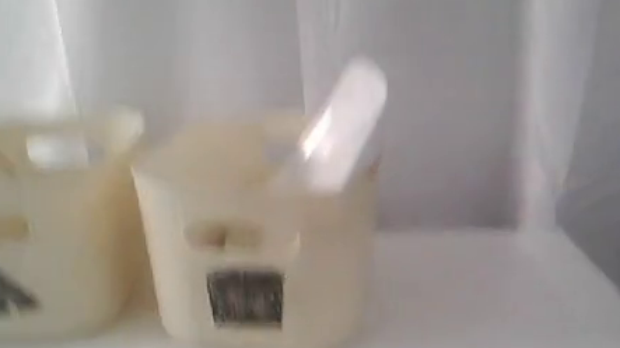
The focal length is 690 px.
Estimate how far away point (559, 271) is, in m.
0.696
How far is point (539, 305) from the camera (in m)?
0.622
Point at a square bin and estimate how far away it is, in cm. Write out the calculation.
Pixel: (259, 266)
Endpoints: (146, 234), (372, 234)
Apparent size = 372 − 146 = 226 px
Real size ≈ 16.2 cm
Distance = focal length × real size / apparent size = 690 × 16.2 / 226 = 49.5 cm
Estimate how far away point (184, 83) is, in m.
0.739
